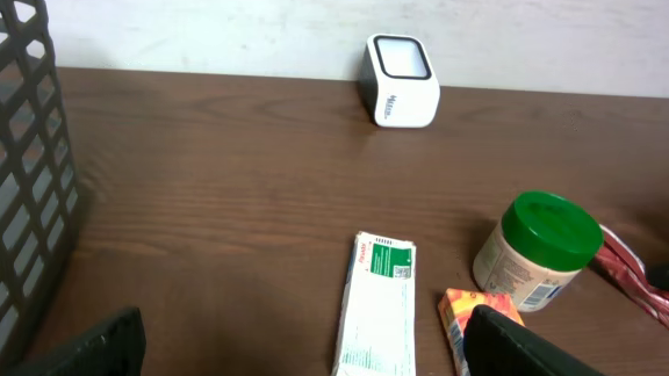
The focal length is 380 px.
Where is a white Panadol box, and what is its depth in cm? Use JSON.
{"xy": [375, 352], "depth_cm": 25.5}
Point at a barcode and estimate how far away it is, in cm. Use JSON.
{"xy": [542, 290], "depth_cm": 28.9}
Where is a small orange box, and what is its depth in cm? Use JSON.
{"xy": [460, 301], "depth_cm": 28.7}
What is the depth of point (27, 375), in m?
0.061
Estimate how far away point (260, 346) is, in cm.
27.4
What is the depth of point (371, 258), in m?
0.318
